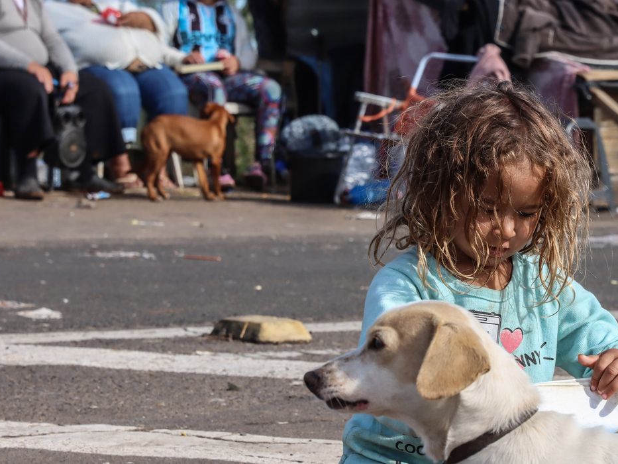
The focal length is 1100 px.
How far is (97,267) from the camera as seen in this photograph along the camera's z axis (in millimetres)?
7373

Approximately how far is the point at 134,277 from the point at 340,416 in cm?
311

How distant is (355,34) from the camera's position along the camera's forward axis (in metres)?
15.0

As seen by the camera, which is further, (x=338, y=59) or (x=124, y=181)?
(x=338, y=59)

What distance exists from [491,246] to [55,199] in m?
8.82

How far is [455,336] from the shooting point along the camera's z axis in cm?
225

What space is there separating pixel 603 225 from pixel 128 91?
5.12 m

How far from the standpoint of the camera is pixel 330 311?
20.3 ft

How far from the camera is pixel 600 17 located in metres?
12.8

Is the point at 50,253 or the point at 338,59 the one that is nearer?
the point at 50,253

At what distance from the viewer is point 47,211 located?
10148 mm

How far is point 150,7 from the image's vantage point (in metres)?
13.2

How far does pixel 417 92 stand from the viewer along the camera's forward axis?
41.1 ft

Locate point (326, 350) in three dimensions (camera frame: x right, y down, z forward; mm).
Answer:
(81, 557, 5179)

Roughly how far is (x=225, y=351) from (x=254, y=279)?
6.58ft

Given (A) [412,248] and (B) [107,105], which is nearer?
(A) [412,248]

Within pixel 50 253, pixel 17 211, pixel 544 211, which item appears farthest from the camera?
pixel 17 211

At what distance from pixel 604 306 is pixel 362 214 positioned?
4.88 m

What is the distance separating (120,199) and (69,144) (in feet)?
3.09

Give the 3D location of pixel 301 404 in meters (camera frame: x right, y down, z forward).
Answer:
(-0.03, 0.68, 4.32)

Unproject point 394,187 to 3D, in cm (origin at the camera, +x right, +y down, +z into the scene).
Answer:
(23, -12, 302)

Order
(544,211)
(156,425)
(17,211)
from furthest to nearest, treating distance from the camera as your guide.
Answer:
(17,211)
(156,425)
(544,211)

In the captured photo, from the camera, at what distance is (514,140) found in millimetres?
2845
